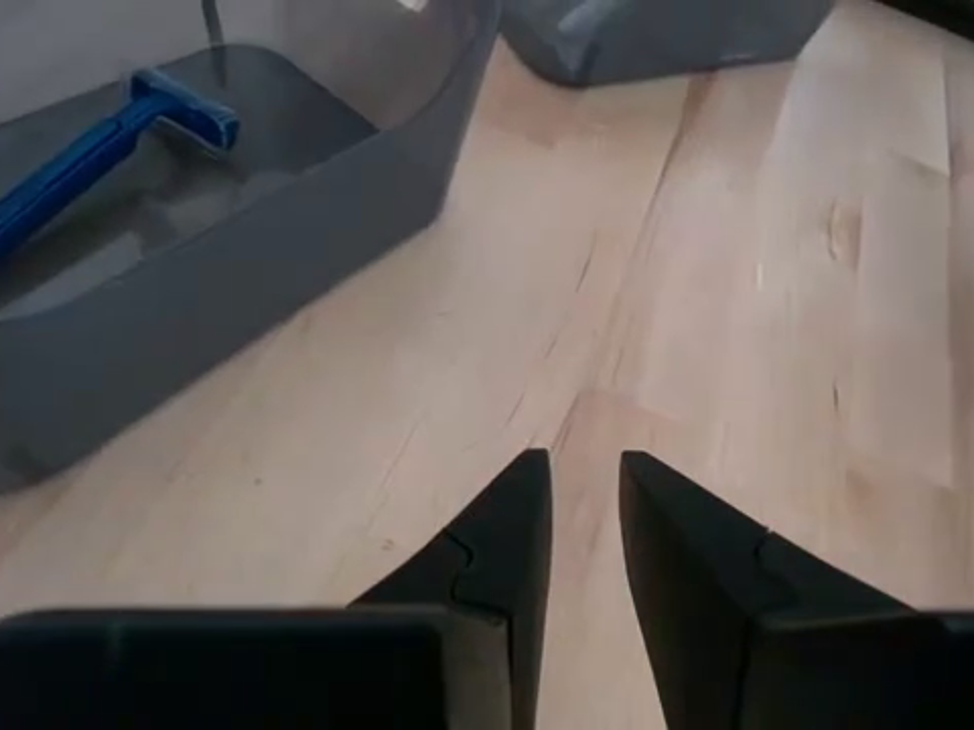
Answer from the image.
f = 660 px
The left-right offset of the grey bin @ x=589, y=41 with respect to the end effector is 1.6 cm right.
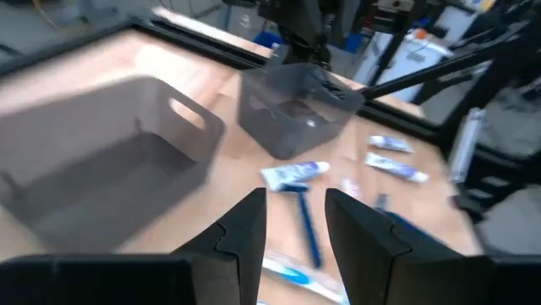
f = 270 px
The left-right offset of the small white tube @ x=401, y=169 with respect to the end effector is 21.1 cm right.
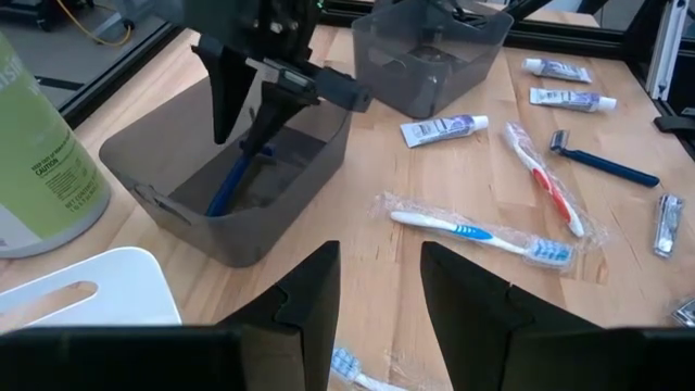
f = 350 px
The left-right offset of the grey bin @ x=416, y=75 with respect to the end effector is 6.4 cm right.
